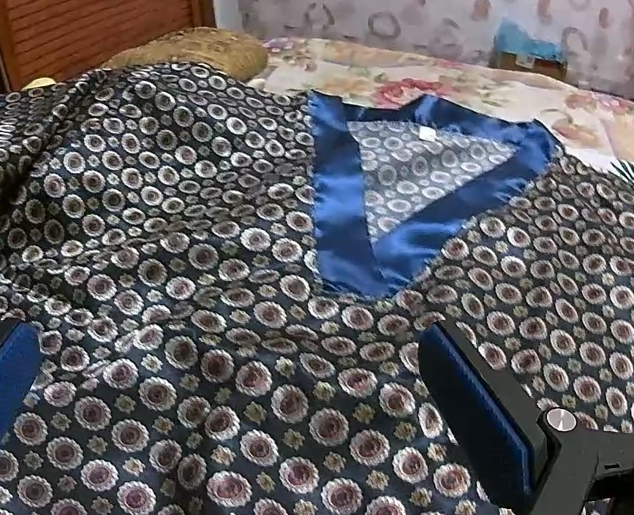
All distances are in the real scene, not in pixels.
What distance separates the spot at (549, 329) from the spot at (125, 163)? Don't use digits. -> Twenty-six centimetres
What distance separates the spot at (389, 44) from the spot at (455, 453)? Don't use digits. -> Two hundred one centimetres
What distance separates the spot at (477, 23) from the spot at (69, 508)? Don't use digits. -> Two hundred five centimetres
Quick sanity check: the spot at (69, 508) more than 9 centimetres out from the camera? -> Yes
